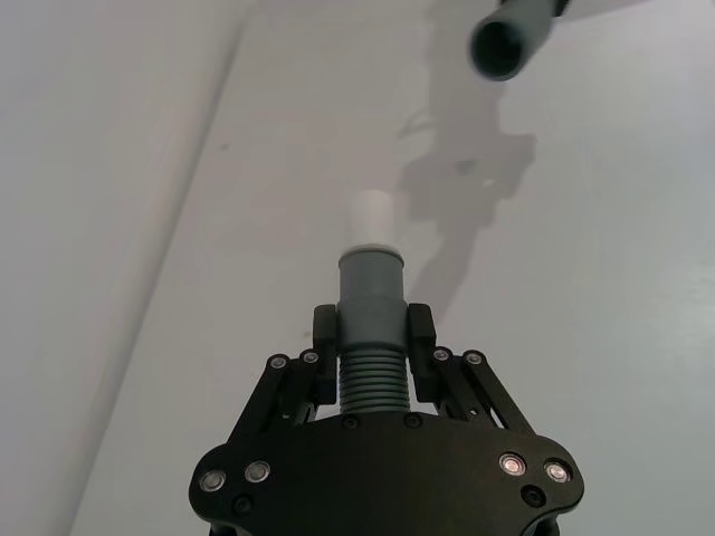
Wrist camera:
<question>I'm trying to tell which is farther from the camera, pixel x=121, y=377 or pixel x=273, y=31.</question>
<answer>pixel x=273, y=31</answer>
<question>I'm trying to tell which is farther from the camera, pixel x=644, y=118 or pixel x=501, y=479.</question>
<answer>pixel x=644, y=118</answer>
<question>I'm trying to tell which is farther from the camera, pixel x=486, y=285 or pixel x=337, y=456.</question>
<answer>pixel x=486, y=285</answer>
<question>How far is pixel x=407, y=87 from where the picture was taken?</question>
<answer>16.2 inches</answer>
